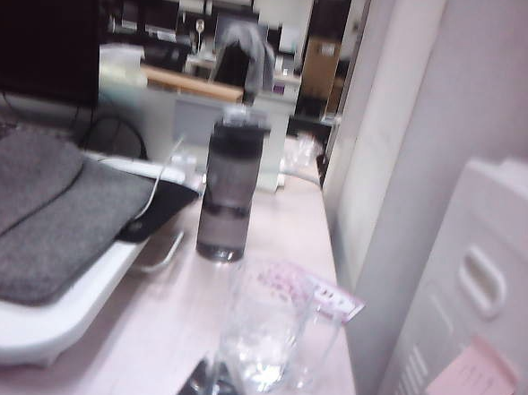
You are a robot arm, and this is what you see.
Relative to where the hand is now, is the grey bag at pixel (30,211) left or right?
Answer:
left
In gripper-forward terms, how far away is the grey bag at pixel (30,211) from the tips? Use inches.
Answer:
13.0 inches
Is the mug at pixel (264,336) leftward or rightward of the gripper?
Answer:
right
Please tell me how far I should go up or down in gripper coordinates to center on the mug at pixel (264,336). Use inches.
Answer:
7.2 inches down
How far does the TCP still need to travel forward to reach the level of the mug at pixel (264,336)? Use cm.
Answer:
18.5 centimeters
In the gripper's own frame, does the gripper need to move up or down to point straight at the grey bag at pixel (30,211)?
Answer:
down
